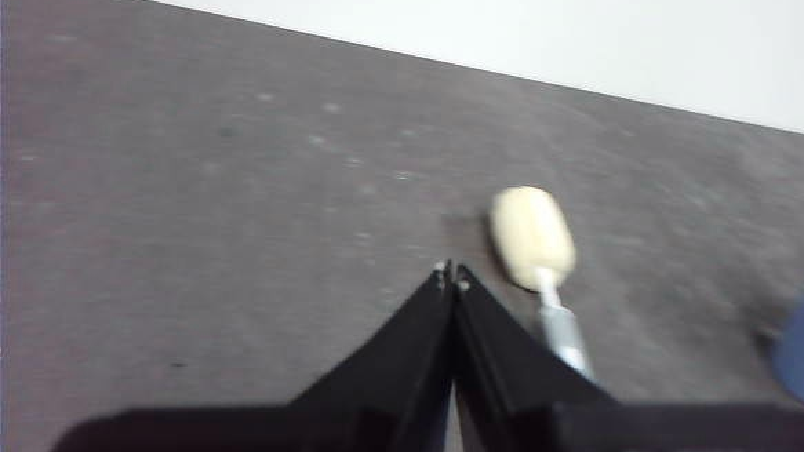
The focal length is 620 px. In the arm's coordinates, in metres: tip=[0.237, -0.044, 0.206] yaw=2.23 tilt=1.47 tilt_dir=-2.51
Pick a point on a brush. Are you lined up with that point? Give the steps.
Brush: pixel (531, 241)
Spot straight below the gripper: below the picture
Offset right in the picture ≈ 0.104 m
Offset up in the picture ≈ 0.268 m
Picture right, in the arm's axes = (cos(yaw), sin(yaw)) = (cos(2.23), sin(2.23)) = (-0.612, 0.790)
Picture up, in the arm's axes = (-sin(yaw), cos(yaw)) = (-0.790, -0.612)
Move = offset right * picture right + offset up * picture up = 0.104 * (-0.612, 0.790) + 0.268 * (-0.790, -0.612) = (-0.275, -0.082) m
Goal = tip + move = (0.237, -0.044) + (-0.275, -0.082) = (-0.038, -0.126) m
Length of the move = sqrt((-0.275)^2 + (-0.082)^2) = 0.287 m
Lined up (within 0.02 m)? 0.287 >= 0.02, so no
